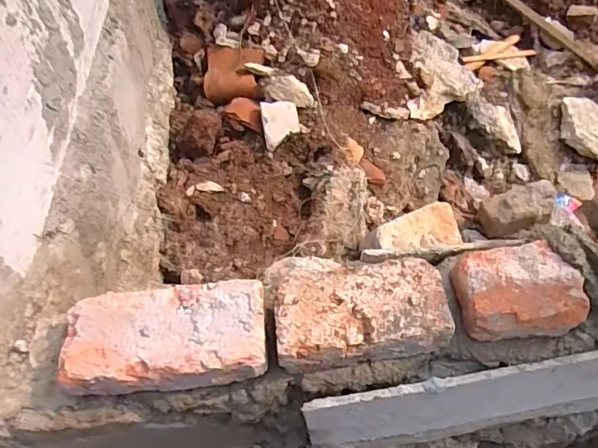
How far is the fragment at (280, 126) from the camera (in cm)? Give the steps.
Edges: (272, 102), (272, 152)
Actual size ≈ 10.5 cm
Size in the image = 152 - 102 = 50 px
Focal length ≈ 490 px
Distance = focal length * actual size / size in the image = 490 * 10.5 / 50 = 102.9 cm
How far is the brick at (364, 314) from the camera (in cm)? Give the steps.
Edges: (274, 326), (448, 300)
Actual size ≈ 16.3 cm
Size in the image = sqrt((448 - 274)^2 + (326 - 300)^2) = 176 px
Distance = focal length * actual size / size in the image = 490 * 16.3 / 176 = 45.4 cm
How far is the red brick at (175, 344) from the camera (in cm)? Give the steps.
Edges: (60, 349), (265, 329)
Actual size ≈ 18.4 cm
Size in the image = sqrt((265 - 60)^2 + (349 - 329)^2) = 206 px
Distance = focal length * actual size / size in the image = 490 * 18.4 / 206 = 43.8 cm
